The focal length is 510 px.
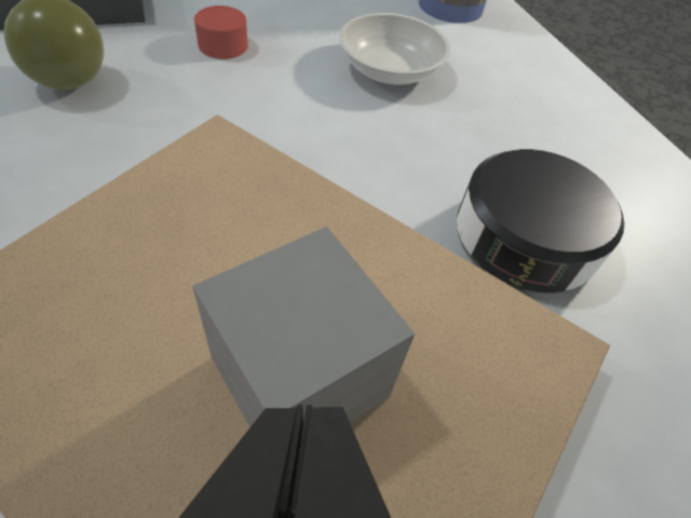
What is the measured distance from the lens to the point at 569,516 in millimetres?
209

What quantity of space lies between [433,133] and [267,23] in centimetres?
18.2

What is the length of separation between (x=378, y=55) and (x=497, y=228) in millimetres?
211

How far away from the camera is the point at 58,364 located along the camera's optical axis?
0.205 meters

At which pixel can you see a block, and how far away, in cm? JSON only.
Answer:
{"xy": [302, 330], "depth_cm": 16.3}

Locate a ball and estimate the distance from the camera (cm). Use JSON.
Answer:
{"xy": [54, 43], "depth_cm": 30.8}

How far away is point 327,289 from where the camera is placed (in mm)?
174

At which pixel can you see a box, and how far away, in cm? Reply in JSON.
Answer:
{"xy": [157, 392], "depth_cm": 20.1}

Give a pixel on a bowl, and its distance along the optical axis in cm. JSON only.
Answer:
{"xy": [394, 48], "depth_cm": 41.0}

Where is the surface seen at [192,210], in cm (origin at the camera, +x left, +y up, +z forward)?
(7.9, 2.5, 26.1)

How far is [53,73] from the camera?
318 mm

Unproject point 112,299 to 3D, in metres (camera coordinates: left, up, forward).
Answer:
(0.103, -0.018, 0.225)

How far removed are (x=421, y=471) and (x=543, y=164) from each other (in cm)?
18.7

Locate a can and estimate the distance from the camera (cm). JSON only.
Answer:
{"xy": [539, 220], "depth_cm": 26.2}

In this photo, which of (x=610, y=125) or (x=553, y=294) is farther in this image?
(x=610, y=125)

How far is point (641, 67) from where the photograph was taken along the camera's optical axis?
7.023 ft

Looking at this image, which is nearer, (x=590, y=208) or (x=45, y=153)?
(x=590, y=208)

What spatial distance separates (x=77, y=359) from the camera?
0.207m

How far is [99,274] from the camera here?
0.232m

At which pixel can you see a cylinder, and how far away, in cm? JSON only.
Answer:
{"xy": [221, 31], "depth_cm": 37.0}

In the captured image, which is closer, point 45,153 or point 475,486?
point 475,486

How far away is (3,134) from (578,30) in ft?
8.298

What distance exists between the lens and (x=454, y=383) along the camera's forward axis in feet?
0.705
